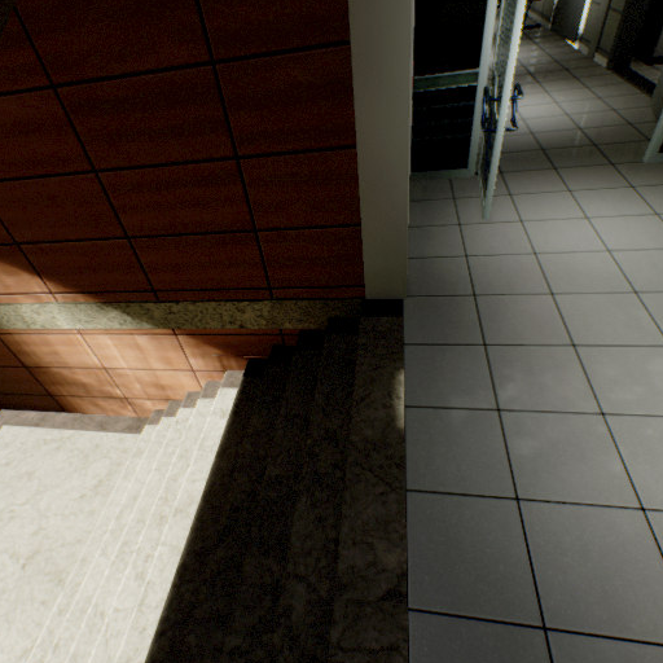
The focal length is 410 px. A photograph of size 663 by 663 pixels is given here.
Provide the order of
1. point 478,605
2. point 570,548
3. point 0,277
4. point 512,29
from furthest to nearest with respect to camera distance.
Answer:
1. point 0,277
2. point 512,29
3. point 570,548
4. point 478,605

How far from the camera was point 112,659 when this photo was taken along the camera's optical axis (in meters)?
2.47

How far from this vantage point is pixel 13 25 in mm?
2130

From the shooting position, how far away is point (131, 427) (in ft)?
15.2

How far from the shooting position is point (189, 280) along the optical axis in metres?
3.23

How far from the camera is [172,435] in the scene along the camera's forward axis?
3871mm

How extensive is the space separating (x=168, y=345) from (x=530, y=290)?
3.05 metres

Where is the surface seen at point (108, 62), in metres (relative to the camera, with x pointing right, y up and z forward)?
(-1.24, 1.48, 2.22)

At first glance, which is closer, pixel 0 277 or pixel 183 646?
pixel 183 646

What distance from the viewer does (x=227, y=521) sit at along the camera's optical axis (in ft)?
8.27

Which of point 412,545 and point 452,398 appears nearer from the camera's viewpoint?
point 412,545

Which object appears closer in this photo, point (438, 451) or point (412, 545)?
point (412, 545)

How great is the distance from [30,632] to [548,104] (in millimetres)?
8011

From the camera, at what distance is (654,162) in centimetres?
418

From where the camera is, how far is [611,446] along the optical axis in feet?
6.96

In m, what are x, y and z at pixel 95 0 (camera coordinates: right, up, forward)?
(-1.20, 1.67, 2.03)

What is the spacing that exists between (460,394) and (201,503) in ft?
6.15

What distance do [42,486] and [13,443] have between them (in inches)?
34.3

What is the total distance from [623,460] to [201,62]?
292 centimetres

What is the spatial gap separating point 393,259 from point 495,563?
185cm

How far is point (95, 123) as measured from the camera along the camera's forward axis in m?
2.45

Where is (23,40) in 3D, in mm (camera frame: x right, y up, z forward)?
(-1696, 1596, 2176)

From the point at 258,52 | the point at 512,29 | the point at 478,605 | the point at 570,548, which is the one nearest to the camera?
the point at 478,605
